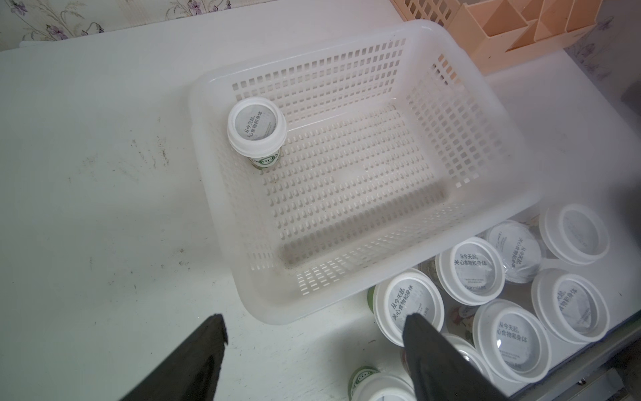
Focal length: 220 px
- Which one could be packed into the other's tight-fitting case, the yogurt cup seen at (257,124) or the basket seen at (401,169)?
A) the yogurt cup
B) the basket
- A
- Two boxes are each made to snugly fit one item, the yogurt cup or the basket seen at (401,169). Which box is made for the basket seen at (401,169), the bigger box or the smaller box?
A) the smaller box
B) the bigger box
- B
